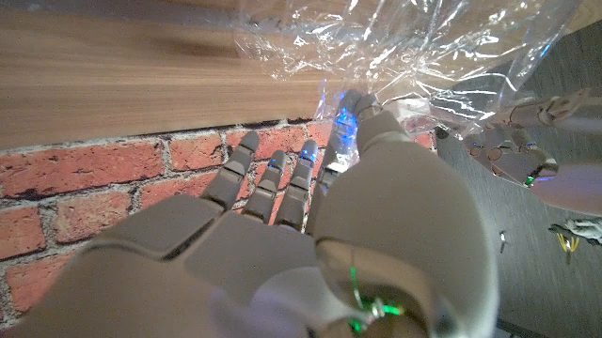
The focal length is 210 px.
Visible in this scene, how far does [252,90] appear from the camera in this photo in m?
0.280

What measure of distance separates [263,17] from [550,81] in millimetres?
1715

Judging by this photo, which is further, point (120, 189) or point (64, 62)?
point (120, 189)

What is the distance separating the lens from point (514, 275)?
1413 millimetres

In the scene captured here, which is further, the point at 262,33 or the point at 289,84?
the point at 289,84

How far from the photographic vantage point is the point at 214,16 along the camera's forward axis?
0.494 feet

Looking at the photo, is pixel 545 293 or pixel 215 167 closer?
pixel 215 167

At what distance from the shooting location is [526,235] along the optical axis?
1328 millimetres

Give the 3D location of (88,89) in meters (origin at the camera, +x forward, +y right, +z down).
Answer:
(0.199, -0.206, -0.077)

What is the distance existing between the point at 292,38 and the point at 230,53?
59 millimetres

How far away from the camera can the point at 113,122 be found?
0.915 feet

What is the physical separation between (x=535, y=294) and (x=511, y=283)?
11.6 cm

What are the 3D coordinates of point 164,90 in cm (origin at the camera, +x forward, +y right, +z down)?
(23.1, -15.5, -8.8)

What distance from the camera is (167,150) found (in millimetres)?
362

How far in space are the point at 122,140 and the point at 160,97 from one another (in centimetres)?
15.7

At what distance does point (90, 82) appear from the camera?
18.9cm

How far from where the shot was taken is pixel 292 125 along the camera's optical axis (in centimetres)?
47.9
